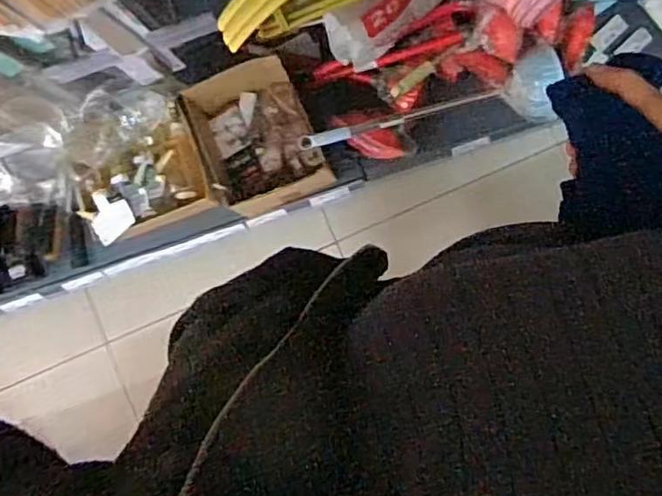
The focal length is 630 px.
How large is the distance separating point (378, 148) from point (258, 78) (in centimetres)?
30.2

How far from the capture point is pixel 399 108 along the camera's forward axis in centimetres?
122.1

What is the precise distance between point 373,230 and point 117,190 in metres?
0.55

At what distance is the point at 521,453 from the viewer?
17.06 inches

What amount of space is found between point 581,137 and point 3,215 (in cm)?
128.8

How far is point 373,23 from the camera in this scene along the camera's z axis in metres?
1.06

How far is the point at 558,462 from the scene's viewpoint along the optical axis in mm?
422

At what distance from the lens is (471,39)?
1211 millimetres

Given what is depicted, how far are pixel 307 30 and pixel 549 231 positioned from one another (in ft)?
3.60

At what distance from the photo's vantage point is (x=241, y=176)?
134.2cm

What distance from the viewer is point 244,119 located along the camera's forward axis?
4.514 ft

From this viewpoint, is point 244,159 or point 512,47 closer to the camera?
point 512,47

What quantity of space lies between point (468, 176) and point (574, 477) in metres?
1.04

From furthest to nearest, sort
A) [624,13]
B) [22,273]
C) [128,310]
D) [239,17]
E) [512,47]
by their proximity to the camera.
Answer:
[128,310], [22,273], [624,13], [512,47], [239,17]

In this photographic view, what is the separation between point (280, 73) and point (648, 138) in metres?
1.06

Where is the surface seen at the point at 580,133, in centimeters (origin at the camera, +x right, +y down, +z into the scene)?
(17.7, -8.1, 41.8)

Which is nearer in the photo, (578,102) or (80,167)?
(578,102)

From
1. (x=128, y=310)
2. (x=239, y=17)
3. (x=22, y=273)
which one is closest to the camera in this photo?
(x=239, y=17)

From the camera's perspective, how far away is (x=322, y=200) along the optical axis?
1.41m

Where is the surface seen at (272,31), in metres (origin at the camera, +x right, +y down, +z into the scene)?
(-0.061, -0.240, 0.695)

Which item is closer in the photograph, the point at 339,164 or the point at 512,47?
the point at 512,47

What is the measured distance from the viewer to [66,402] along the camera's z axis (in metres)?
1.42

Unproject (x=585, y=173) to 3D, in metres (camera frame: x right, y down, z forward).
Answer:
(0.182, -0.054, 0.423)
